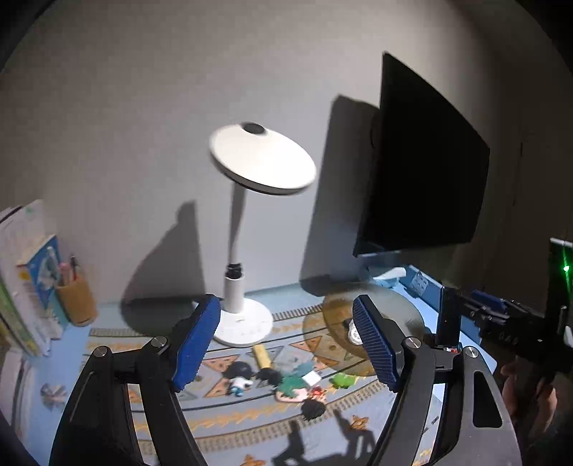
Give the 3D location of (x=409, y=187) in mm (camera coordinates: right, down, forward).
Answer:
(337, -126, 535)

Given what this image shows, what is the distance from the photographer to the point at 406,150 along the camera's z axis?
19.18 inches

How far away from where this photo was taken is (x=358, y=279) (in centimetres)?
74.6

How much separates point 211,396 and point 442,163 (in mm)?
869

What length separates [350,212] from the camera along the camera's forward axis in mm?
624

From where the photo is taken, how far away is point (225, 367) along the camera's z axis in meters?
0.362

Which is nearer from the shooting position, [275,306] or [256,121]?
[256,121]

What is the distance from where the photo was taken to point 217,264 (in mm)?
519

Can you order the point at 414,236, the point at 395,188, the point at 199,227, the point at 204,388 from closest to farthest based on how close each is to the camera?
the point at 204,388
the point at 199,227
the point at 395,188
the point at 414,236

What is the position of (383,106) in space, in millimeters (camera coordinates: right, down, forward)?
(230, -301, 426)

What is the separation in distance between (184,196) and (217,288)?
25.5 cm

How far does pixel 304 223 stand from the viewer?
1.884 feet

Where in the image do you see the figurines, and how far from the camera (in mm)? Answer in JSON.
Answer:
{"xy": [276, 384], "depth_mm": 340}

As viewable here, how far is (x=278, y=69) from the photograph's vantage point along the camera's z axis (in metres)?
0.393

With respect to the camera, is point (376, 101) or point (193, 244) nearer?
point (193, 244)

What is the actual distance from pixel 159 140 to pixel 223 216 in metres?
0.221

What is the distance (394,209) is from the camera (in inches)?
21.20

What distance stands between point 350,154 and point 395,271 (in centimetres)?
41.7
